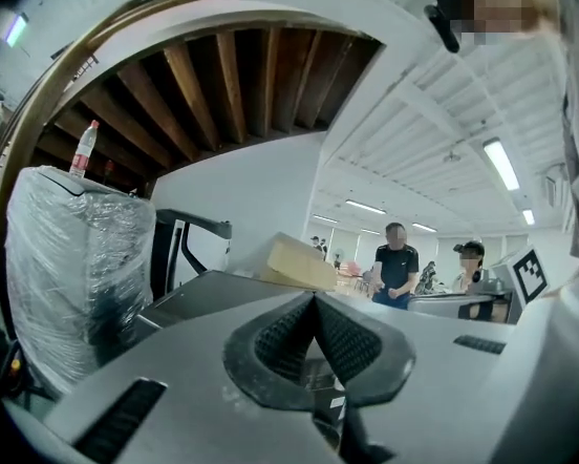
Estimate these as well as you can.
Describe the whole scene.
A wide-angle view looks past a dark gripper over a grey surface in a bright indoor room with white walls and ceiling lights. On the left, a bottle stands on something wrapped in clear plastic, beneath the slatted underside of what looks like a staircase. A person in a dark shirt and another in a dark cap are on the right, near a black-and-white square marker.
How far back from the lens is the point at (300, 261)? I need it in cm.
Approx. 116 centimetres
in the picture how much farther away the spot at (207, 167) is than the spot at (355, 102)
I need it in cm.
Approx. 46 centimetres
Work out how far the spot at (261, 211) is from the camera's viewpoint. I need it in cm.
Approx. 164 centimetres
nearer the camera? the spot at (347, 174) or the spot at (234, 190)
The spot at (234, 190)
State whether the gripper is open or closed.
The gripper looks mostly closed, with its jaws meeting at the tips.
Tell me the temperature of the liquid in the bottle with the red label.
Can't tell from the photo.
